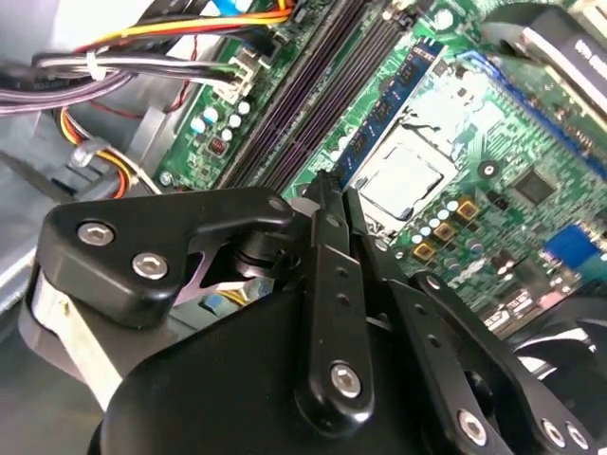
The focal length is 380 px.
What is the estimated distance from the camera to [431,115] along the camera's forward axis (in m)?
0.202

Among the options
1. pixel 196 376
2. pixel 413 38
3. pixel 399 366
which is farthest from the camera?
pixel 413 38

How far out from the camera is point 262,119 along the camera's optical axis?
0.190 metres

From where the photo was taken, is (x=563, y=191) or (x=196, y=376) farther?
(x=563, y=191)

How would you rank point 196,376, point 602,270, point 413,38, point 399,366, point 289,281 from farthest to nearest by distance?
point 602,270 → point 413,38 → point 289,281 → point 399,366 → point 196,376

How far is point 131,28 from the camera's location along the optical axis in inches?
5.56

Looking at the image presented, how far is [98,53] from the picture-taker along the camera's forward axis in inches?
5.63

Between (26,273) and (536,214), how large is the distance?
0.288 meters

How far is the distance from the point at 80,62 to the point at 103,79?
11mm

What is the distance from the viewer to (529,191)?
0.714ft

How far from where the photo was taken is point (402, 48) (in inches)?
7.33

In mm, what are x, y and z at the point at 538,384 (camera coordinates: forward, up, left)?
(93, -40, -59)

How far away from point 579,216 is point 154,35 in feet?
0.819

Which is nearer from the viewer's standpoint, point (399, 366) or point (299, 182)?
point (399, 366)

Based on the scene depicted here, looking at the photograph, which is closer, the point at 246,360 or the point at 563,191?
the point at 246,360

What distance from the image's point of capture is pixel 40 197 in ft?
0.532

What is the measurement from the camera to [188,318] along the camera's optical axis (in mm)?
301

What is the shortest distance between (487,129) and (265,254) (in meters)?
0.155

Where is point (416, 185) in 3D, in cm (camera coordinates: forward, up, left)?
(21.7, 2.3, -6.6)

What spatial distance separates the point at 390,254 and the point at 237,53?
128mm

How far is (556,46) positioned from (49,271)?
15.4 centimetres

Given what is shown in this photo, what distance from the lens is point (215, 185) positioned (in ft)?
0.718

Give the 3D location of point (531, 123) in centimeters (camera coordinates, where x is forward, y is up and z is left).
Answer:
(20.1, 5.4, -12.4)
